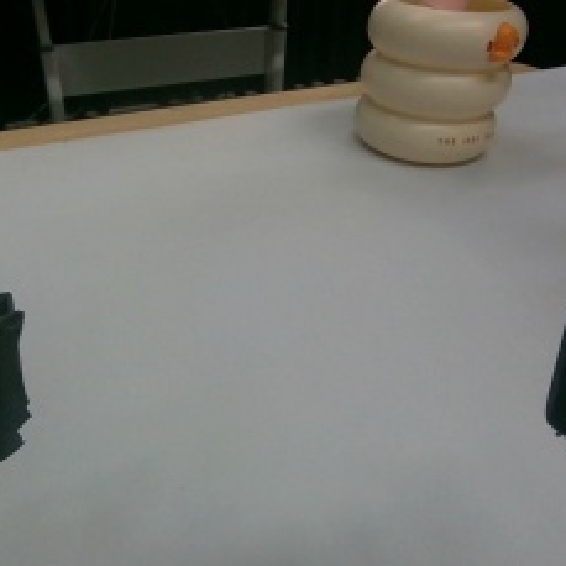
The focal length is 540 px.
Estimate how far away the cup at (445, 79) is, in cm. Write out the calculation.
Actual size ~ 9.9 cm
Edges: (361, 69), (508, 88)
Apparent size = sqrt((508 - 361)**2 + (88 - 69)**2) = 148 px
Distance = focal length * actual size / apparent size = 540 * 9.9 / 148 = 36.1 cm
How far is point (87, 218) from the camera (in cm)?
31.9
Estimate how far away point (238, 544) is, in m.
0.165
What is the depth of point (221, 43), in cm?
175.6
